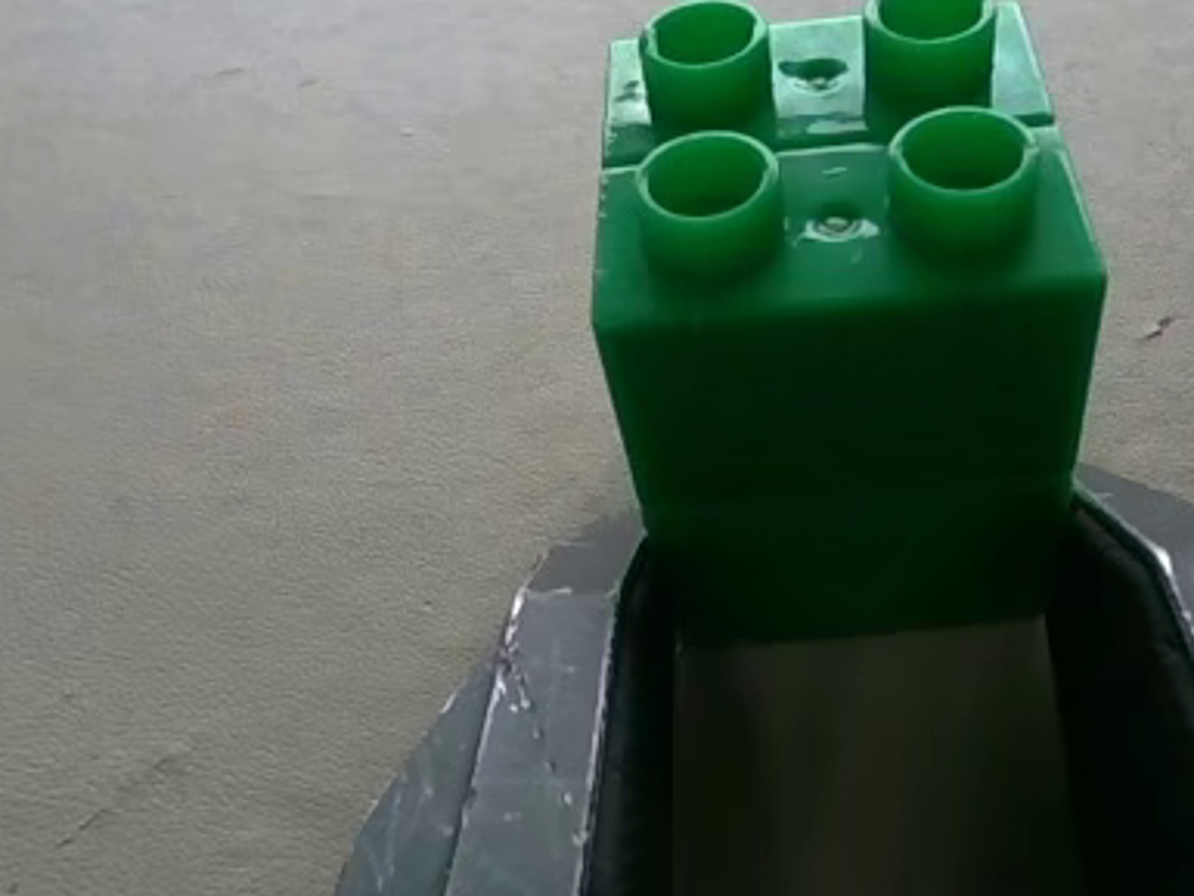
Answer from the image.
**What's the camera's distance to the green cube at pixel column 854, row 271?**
7.5 centimeters

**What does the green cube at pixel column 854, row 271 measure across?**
3.1 centimeters

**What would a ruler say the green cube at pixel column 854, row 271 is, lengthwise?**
4.6 centimeters

